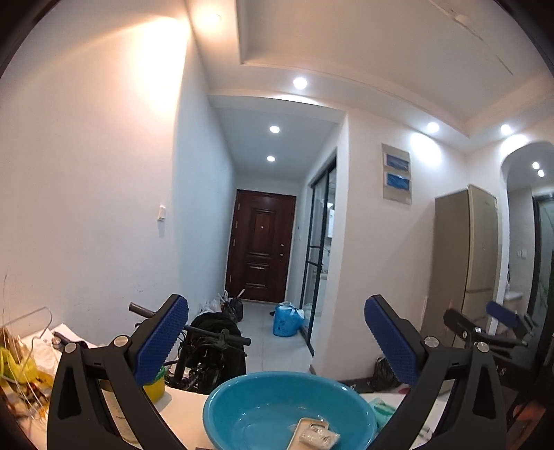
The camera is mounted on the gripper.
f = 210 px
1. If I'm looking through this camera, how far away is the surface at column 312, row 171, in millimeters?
3057 millimeters
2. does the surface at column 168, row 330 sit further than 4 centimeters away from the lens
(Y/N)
Y
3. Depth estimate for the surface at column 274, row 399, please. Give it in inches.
16.6 inches
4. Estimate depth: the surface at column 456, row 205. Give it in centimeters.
126.4 centimeters
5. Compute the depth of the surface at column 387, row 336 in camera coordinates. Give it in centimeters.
8.1 centimeters
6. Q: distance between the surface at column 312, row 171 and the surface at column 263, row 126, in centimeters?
114.0 centimeters
